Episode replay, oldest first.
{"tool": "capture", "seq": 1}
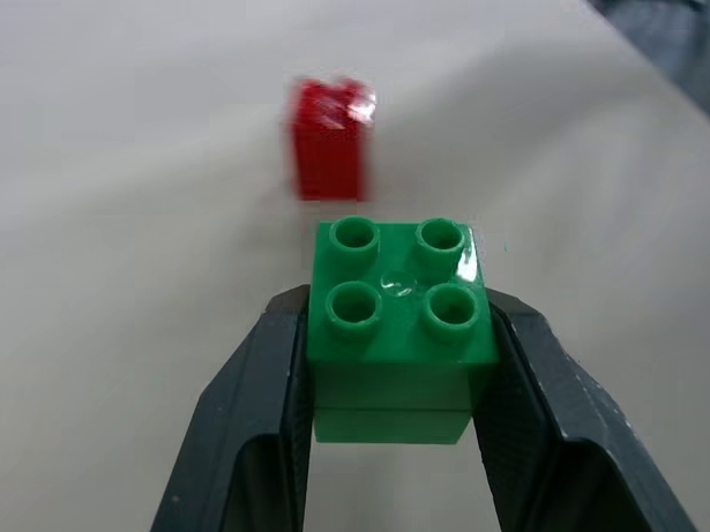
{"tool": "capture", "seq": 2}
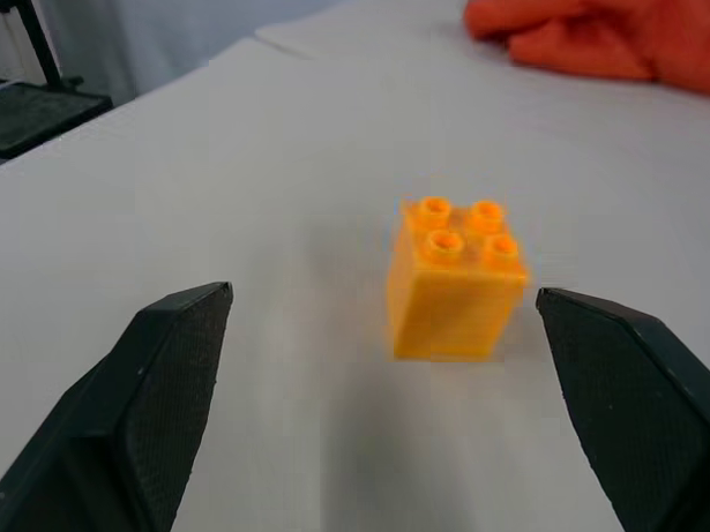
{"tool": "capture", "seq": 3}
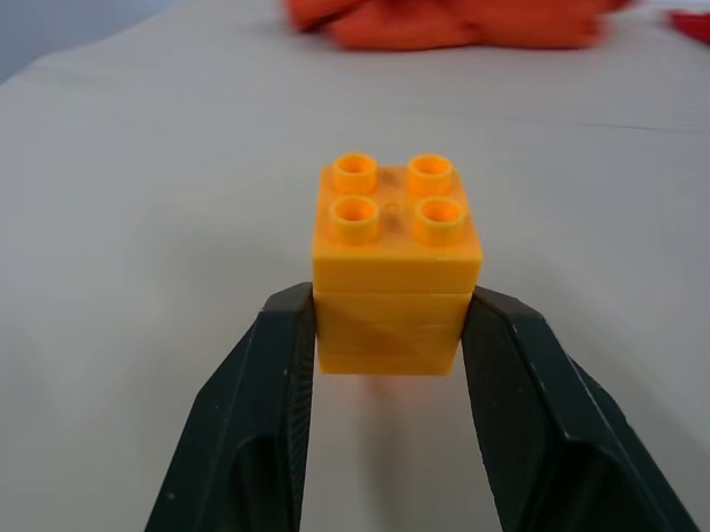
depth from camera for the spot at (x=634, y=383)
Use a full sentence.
Measured from the camera, the spot at (x=634, y=383) is 0.11 m away.
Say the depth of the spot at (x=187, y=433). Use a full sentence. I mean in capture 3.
In camera coordinates, the spot at (x=187, y=433) has a depth of 0.06 m.
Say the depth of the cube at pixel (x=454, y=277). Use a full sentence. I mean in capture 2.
In camera coordinates, the cube at pixel (x=454, y=277) has a depth of 0.12 m.
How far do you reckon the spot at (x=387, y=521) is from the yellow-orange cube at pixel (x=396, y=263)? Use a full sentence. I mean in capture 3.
The vector from the spot at (x=387, y=521) to the yellow-orange cube at pixel (x=396, y=263) has a length of 0.05 m.
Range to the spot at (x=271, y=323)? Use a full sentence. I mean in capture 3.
Looking through the camera, the spot at (x=271, y=323) is about 0.08 m away.
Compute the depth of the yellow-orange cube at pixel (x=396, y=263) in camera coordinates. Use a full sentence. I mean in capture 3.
Along the camera's viewing axis, the yellow-orange cube at pixel (x=396, y=263) is 0.08 m out.
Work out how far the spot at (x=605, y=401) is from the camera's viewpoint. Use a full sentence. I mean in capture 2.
The spot at (x=605, y=401) sits 0.08 m from the camera.
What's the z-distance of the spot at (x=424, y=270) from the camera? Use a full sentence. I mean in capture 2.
Seen from the camera, the spot at (x=424, y=270) lies at a depth of 0.13 m.
